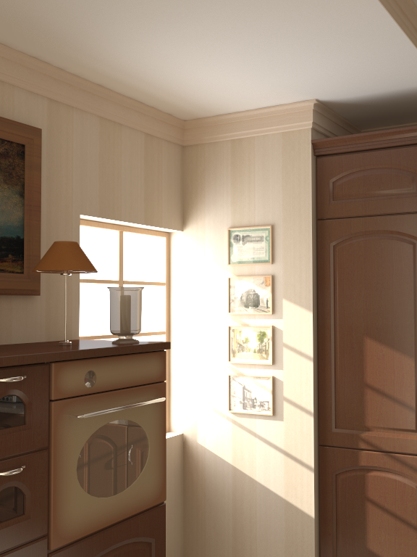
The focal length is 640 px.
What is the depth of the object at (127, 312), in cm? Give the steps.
Opposite edges: (126, 287), (126, 345)
Physical size ≈ 23.0 cm
Apparent size = 345 - 287 = 58 px
Distance from the camera = focal length × physical size / apparent size = 640 × 23.0 / 58 = 253.8 cm
